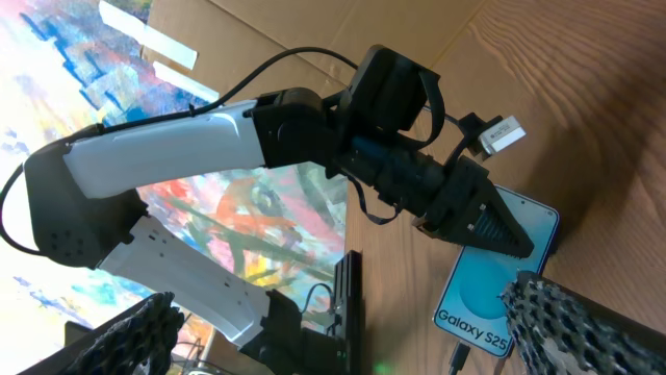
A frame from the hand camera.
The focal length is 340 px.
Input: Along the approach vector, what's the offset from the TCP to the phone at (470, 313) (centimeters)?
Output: 15.8 centimeters
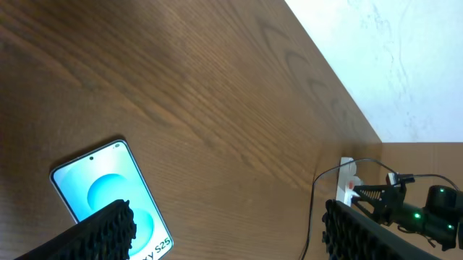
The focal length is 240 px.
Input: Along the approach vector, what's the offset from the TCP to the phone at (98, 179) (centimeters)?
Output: 11.0 centimeters
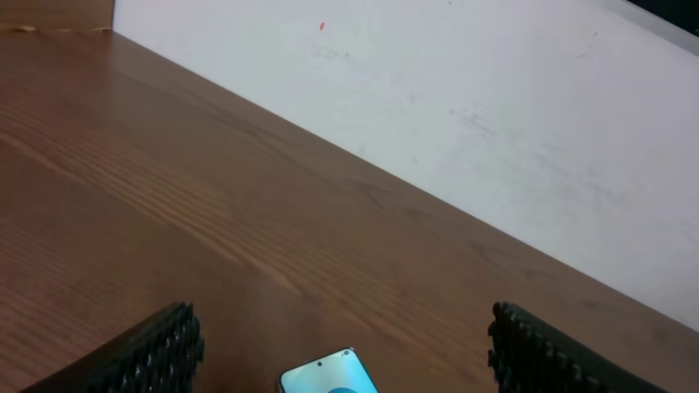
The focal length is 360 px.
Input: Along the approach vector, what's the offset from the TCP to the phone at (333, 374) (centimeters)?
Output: 10.5 centimeters
